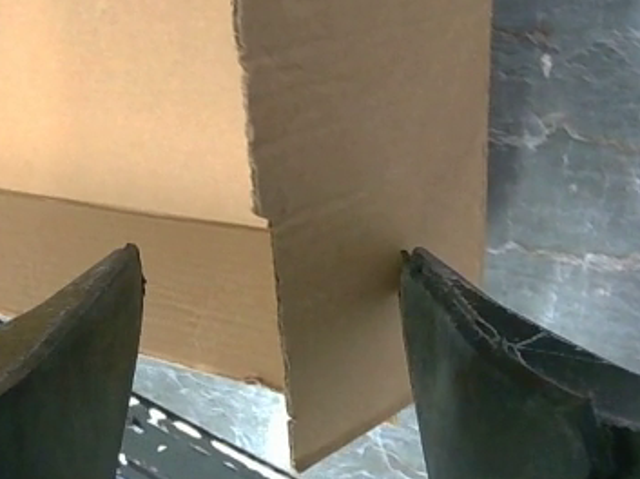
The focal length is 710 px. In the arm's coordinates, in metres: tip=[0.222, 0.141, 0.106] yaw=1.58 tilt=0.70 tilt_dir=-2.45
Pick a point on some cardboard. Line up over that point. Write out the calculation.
Cardboard: pixel (93, 2)
Where the gripper would land: (412, 144)
Offset right in the picture ~ -0.126 m
Offset up in the picture ~ 0.039 m
Picture right, in the arm's axes = (cos(yaw), sin(yaw)) = (cos(1.58), sin(1.58)) = (-0.009, 1.000)
Picture up, in the arm's axes = (-sin(yaw), cos(yaw)) = (-1.000, -0.009)
Move = offset right * picture right + offset up * picture up = -0.126 * (-0.009, 1.000) + 0.039 * (-1.000, -0.009) = (-0.038, -0.126) m
New position = tip + move = (0.222, 0.141) + (-0.038, -0.126) = (0.184, 0.015) m
Distance to move = sqrt((-0.038)**2 + (-0.126)**2) = 0.132 m
Lined up already (within 0.02 m)? 0.132 >= 0.02, so no
